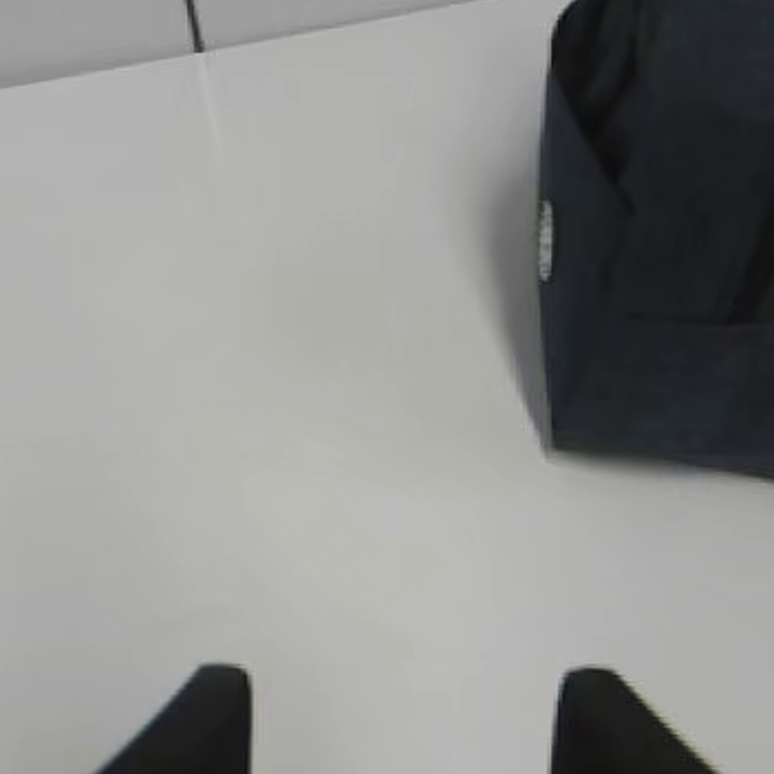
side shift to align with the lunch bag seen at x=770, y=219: right by 12.9 centimetres
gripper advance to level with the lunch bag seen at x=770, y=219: 27.1 centimetres
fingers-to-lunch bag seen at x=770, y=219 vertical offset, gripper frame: up by 0.6 centimetres
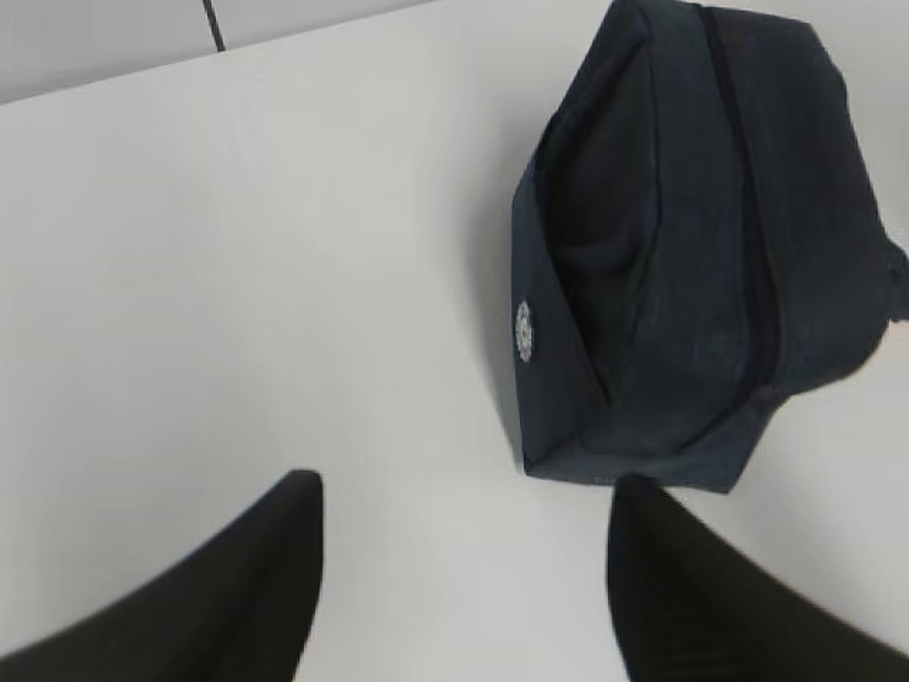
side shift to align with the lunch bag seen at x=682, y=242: right by 8.8 centimetres
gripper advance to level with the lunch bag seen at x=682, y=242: 17.2 centimetres
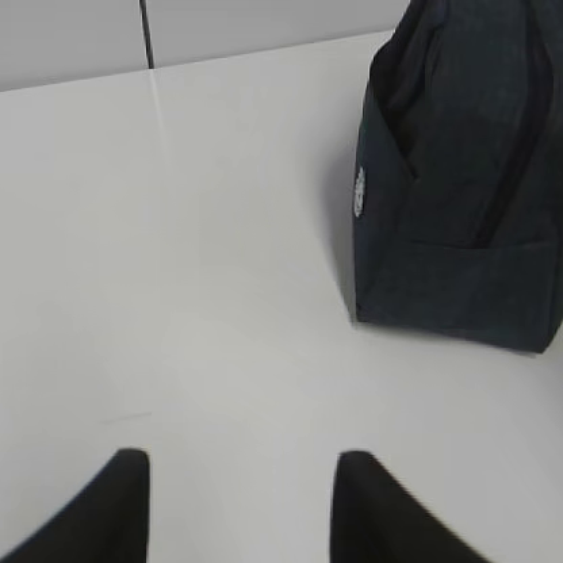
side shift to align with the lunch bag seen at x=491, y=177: right by 14.0 centimetres
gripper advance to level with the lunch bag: 26.3 centimetres
